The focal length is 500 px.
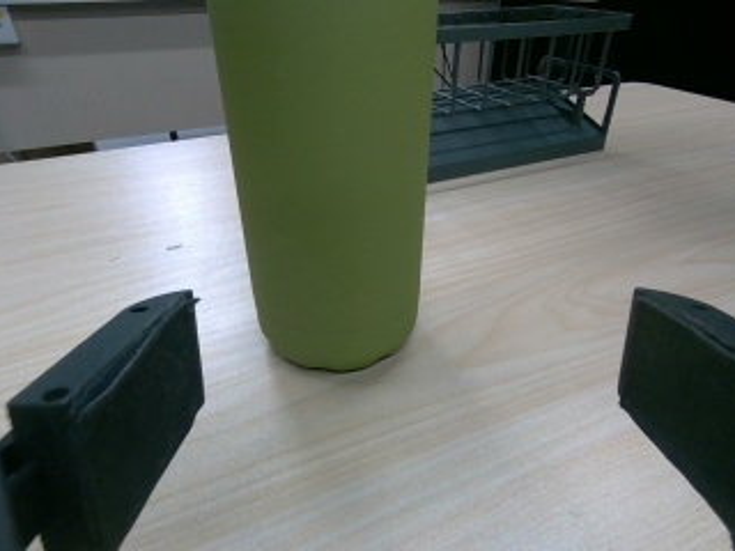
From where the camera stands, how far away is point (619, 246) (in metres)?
0.288

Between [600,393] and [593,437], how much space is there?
2.3 cm

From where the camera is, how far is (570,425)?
179mm

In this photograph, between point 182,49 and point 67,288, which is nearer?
point 67,288

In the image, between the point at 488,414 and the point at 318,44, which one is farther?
the point at 488,414

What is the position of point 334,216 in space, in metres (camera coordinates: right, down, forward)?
(-0.011, -0.019, 0.164)

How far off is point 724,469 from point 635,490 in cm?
10.0

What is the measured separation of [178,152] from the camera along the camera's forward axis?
1.401ft

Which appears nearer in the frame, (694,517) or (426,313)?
(694,517)

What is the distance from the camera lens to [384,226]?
17.2cm

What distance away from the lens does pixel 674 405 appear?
0.082 metres

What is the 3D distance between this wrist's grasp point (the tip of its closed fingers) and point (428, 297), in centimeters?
13.4

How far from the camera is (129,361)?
0.072 meters

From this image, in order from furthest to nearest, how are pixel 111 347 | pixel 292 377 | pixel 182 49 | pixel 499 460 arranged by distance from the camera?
pixel 182 49 > pixel 292 377 > pixel 499 460 > pixel 111 347

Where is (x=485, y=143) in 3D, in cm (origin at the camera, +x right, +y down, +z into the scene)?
(9.2, -10.3, 38.8)

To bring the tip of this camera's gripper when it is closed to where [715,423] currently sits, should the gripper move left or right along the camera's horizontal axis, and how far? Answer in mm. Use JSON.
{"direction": "right", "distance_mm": 41}

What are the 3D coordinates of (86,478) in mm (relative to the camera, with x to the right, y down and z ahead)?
(-35, 25, 62)

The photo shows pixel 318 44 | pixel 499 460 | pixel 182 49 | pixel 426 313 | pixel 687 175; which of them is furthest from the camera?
pixel 182 49

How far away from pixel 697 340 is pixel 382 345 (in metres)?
0.133

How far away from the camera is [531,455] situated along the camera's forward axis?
0.552 ft

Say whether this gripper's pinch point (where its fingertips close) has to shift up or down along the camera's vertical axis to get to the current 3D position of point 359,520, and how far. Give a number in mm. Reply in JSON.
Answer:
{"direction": "down", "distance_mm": 66}

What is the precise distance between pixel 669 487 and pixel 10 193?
1.381ft

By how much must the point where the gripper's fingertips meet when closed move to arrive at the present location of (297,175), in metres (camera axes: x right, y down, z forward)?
(-0.033, -0.039, 0.043)

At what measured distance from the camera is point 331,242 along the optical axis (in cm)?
16.9

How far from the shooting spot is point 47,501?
6.2 centimetres

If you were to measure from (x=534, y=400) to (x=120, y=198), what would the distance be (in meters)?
0.300

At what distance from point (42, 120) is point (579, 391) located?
1.589 meters
